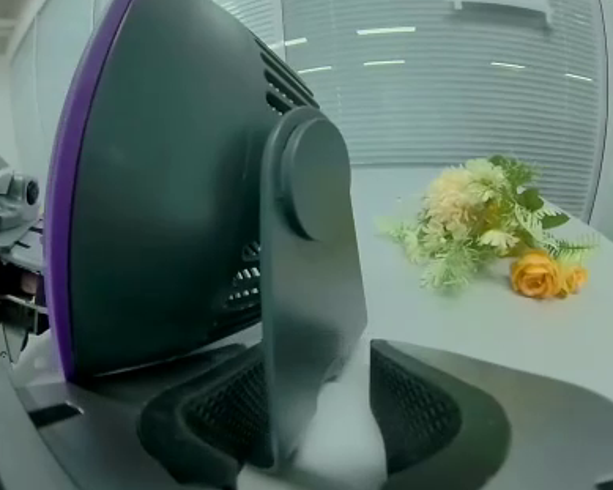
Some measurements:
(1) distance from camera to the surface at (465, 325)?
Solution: 134 mm
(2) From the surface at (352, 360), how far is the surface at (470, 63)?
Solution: 807 mm
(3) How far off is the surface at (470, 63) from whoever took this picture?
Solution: 481 mm
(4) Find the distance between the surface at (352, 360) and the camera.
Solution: 134 mm
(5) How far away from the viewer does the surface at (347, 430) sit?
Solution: 94 mm
